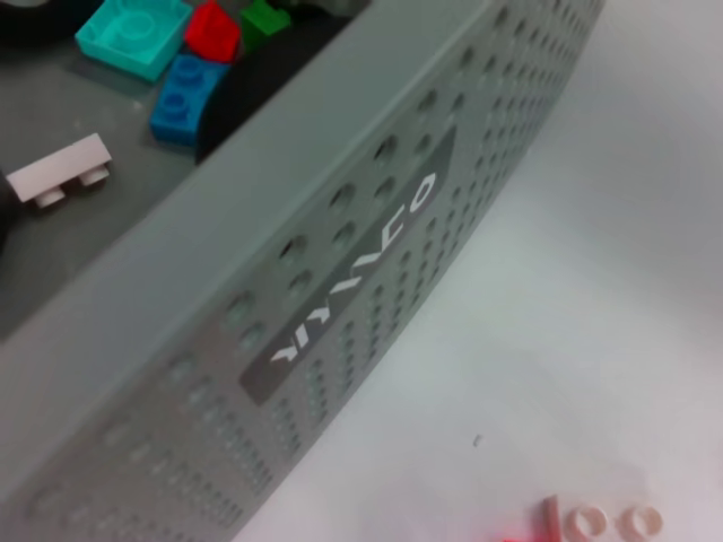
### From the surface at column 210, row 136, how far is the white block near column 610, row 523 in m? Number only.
0.153

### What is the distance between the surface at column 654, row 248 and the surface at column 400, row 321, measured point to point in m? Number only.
0.105

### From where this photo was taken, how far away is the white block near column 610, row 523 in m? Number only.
0.194

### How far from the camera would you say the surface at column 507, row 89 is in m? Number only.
0.140

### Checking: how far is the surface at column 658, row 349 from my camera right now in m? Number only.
0.223

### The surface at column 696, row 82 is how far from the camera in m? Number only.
0.268

